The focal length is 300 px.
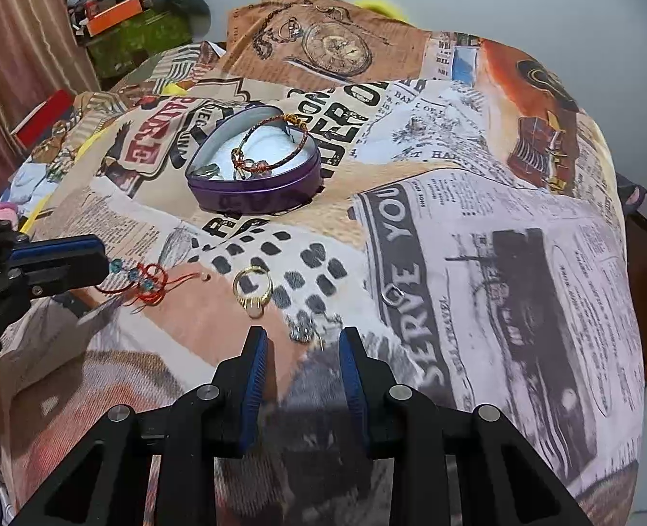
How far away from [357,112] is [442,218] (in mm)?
173

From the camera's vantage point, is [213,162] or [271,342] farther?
[213,162]

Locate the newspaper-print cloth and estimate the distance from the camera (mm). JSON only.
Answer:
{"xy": [524, 282], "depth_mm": 160}

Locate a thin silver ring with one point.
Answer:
(393, 293)

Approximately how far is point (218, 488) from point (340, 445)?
0.162ft

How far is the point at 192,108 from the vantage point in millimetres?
279

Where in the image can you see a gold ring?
(253,290)

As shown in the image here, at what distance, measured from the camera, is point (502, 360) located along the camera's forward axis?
13.1 centimetres

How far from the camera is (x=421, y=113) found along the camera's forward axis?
0.28 m

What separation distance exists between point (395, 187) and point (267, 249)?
0.09 m

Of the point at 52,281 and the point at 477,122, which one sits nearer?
the point at 52,281

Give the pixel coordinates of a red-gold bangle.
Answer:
(269, 152)

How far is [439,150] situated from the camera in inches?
8.37

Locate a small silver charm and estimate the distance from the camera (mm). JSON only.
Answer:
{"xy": [304, 324], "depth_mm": 133}

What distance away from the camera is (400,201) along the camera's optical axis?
16.9 cm

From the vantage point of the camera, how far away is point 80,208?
20.8cm

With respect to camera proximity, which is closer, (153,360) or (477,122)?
(153,360)

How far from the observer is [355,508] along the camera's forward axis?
8.2 centimetres

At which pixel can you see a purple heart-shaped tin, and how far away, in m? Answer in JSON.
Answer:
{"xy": [255, 193], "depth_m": 0.198}

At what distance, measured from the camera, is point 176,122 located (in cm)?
26.3

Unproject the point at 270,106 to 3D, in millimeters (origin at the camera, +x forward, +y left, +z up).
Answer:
(229, 43, 135)

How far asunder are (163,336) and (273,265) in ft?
0.21

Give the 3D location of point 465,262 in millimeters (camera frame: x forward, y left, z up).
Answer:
(158, -82, 0)
